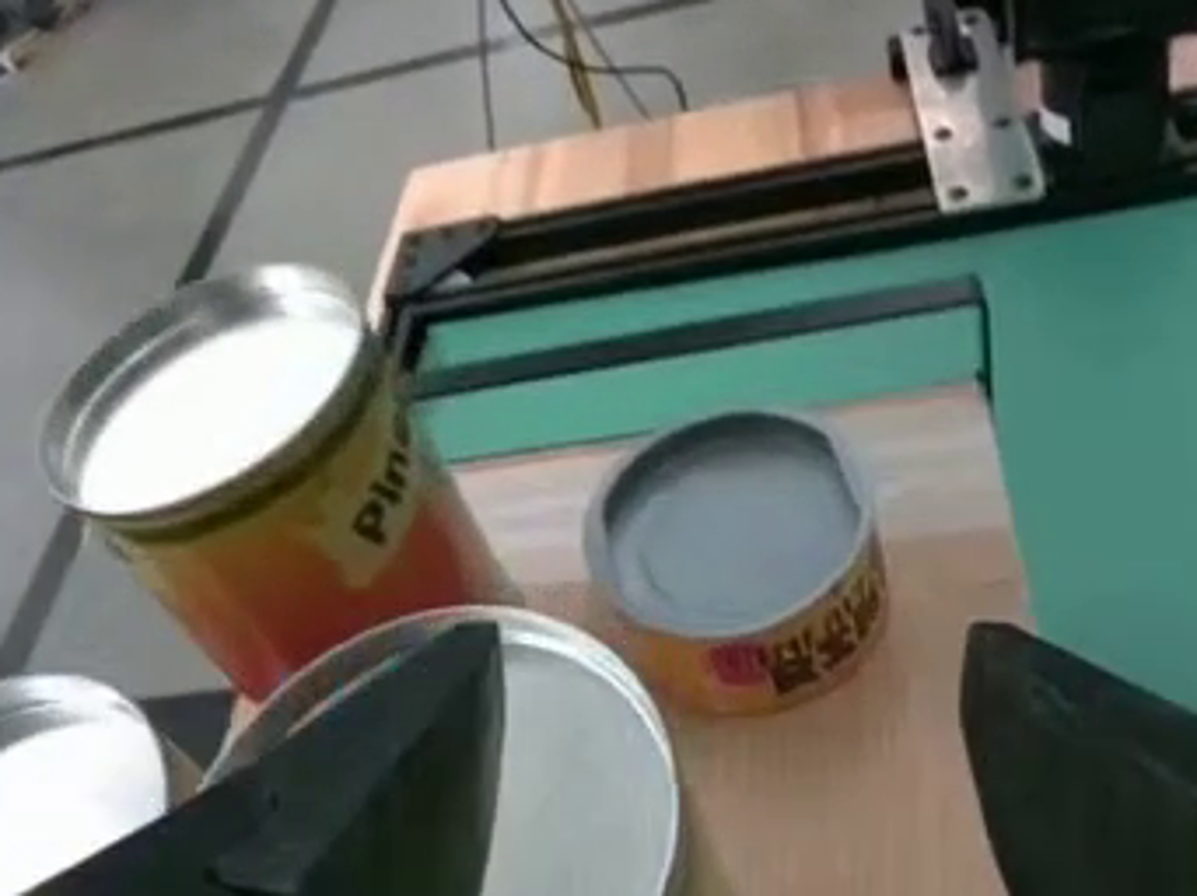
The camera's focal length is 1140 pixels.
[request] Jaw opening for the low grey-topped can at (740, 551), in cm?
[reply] Roughly 5.9cm
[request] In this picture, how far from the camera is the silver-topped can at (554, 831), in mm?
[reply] Roughly 136mm
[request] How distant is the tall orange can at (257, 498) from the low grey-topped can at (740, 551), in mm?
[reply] Roughly 100mm
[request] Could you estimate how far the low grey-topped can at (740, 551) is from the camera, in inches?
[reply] Roughly 9.6in
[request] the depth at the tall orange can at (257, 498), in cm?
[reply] Roughly 19.9cm
